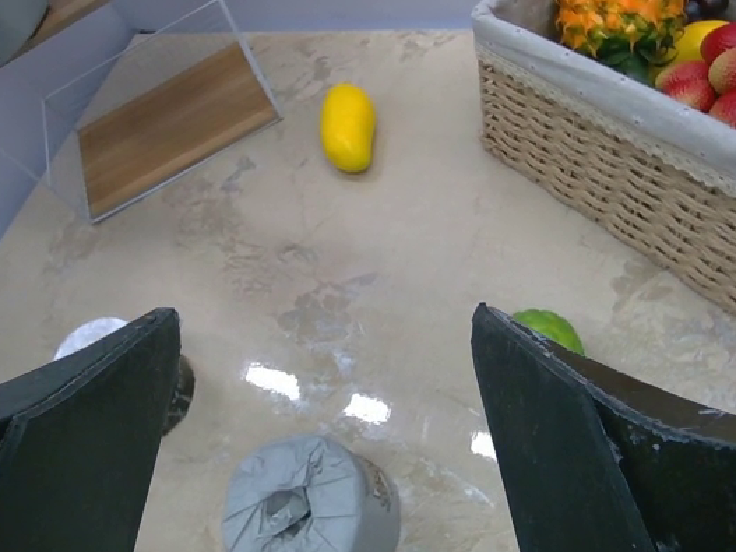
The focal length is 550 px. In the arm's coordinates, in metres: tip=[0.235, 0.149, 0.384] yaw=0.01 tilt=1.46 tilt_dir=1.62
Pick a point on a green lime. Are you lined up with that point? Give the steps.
Green lime: at (563, 327)
Spot straight below the gripper: (471, 510)
Error right in the picture ≈ 0.094 m
Error up in the picture ≈ 0.117 m
Picture right, in the arm's axes = (cos(yaw), sin(yaw)) = (cos(0.01), sin(0.01)) = (1.000, 0.010)
Picture up, in the arm's axes = (-sin(yaw), cos(yaw)) = (-0.010, 1.000)
Move = error right · picture right + error up · picture up = 0.094 · (1.000, 0.010) + 0.117 · (-0.010, 1.000) = (0.093, 0.118) m
Target = tip + move = (0.235, 0.149) + (0.093, 0.118) = (0.328, 0.267) m
Distance to move = √(0.093² + 0.118²) = 0.150 m
Lined up (within 0.02 m)? 0.150 ≥ 0.02, so no
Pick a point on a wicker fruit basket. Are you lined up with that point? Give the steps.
Wicker fruit basket: at (650, 166)
Spot straight below the gripper: (471, 510)
Error right in the picture ≈ 0.177 m
Error up in the picture ≈ 0.213 m
Picture right, in the arm's axes = (cos(yaw), sin(yaw)) = (cos(0.01), sin(0.01)) = (1.000, 0.010)
Picture up, in the arm's axes = (-sin(yaw), cos(yaw)) = (-0.010, 1.000)
Move = error right · picture right + error up · picture up = 0.177 · (1.000, 0.010) + 0.213 · (-0.010, 1.000) = (0.175, 0.215) m
Target = tip + move = (0.235, 0.149) + (0.175, 0.215) = (0.410, 0.364) m
Distance to move = √(0.175² + 0.215²) = 0.277 m
Lined up (within 0.02 m)? 0.277 ≥ 0.02, so no
